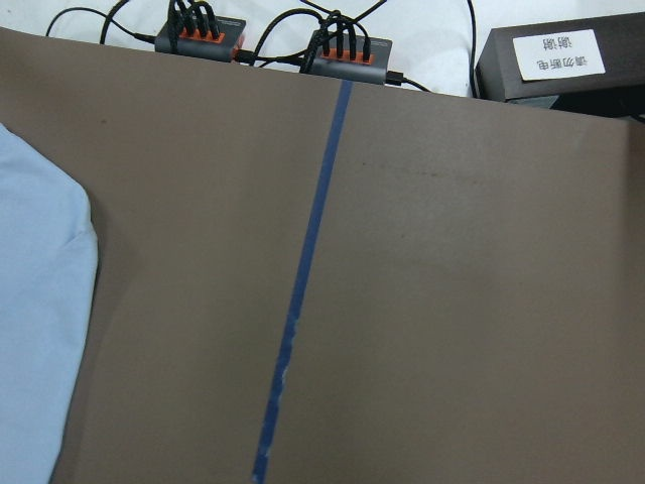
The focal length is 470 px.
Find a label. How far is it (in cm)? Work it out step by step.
Location: (562, 54)
Opposite edges: (518, 60), (598, 50)
Size in the image = √((598 - 518)² + (60 - 50)²) = 81 px
Actual size ≈ 7.9 cm
Distance from the camera = focal length · actual size / size in the image = 470 · 7.9 / 81 = 45.8 cm
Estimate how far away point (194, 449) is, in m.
0.361
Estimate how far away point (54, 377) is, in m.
0.382
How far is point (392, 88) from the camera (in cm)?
42.4
